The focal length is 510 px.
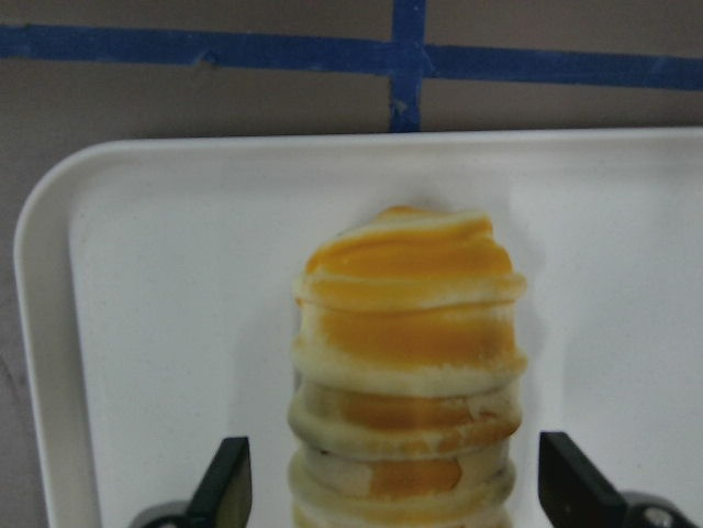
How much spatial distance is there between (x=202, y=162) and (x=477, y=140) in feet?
0.27

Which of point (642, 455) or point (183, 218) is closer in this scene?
point (183, 218)

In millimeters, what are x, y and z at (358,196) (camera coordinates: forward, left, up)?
(158, -1, 21)

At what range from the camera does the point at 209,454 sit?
0.554ft

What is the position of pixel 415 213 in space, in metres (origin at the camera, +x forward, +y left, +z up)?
(0.141, -0.017, 0.014)

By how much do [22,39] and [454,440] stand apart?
166mm

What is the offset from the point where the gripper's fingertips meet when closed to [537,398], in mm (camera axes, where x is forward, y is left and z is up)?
(13, -50, 12)

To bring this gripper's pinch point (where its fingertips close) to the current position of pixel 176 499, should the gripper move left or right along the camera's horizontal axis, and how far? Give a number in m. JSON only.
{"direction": "left", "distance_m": 0.071}

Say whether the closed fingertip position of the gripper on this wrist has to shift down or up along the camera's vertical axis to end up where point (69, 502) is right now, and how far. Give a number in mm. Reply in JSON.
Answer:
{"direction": "down", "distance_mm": 20}

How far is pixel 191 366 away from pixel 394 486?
0.07 meters

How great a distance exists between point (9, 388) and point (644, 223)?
21.2cm

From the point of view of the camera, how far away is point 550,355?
171mm

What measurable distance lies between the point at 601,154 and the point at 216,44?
0.403ft

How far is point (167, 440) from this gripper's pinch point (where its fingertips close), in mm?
73

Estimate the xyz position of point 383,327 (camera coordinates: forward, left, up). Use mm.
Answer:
(128, -8, -16)

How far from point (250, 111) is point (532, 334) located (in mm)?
115

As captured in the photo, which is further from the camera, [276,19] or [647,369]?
[647,369]

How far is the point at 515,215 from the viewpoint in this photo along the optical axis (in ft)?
0.54

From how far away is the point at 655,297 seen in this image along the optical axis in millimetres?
170

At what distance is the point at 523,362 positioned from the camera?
0.464 ft

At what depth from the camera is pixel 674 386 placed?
0.575 feet

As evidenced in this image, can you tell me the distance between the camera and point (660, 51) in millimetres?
160

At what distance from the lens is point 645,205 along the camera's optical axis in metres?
0.17

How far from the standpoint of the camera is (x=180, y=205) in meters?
0.16
